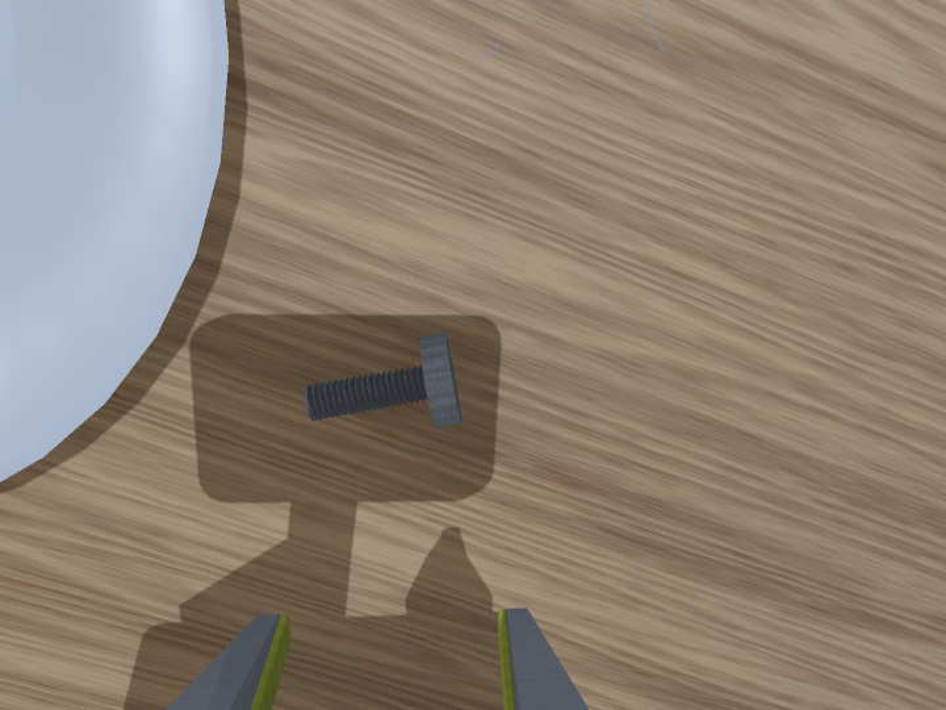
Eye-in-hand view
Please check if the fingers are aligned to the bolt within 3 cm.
yes

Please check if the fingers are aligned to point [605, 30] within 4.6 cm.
no

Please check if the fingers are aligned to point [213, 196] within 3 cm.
no

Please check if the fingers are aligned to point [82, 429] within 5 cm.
no

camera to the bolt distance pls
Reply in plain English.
The depth is 15.8 cm.

